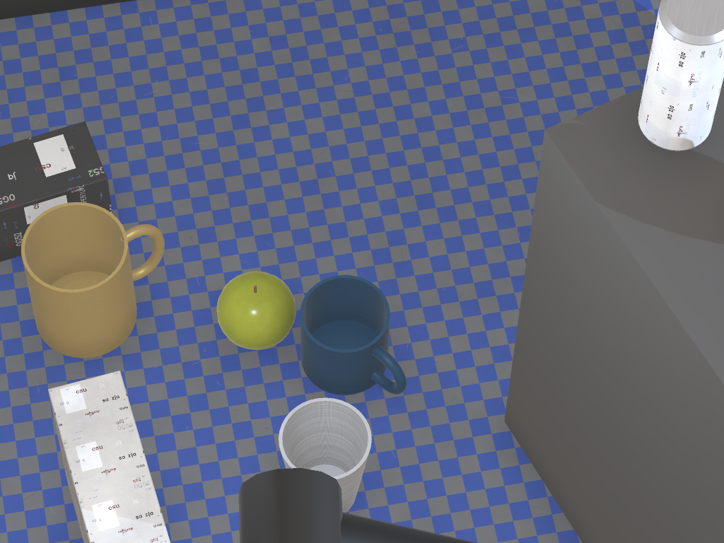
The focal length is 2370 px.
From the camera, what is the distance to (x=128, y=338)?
2.127m

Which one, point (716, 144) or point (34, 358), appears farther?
point (34, 358)

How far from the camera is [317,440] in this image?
6.654 ft

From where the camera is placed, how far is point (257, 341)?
2.083 meters

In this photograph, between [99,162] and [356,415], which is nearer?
[356,415]

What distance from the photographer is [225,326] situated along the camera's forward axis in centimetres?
208.7

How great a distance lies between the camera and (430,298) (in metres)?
2.152

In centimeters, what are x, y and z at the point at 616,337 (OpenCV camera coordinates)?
(18.7, 4.9, 174.7)

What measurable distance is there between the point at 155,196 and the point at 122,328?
0.158 m

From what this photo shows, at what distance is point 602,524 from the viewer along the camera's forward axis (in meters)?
1.959

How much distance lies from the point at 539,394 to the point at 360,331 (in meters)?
0.226

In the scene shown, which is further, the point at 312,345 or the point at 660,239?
the point at 312,345

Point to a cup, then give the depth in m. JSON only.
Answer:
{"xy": [328, 442], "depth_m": 2.033}

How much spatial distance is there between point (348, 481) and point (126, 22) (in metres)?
0.585

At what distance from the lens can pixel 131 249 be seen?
7.137 ft

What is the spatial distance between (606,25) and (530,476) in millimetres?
499

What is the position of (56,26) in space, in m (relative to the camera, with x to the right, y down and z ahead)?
(-0.297, -0.238, 2.307)

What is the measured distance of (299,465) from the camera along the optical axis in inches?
80.26
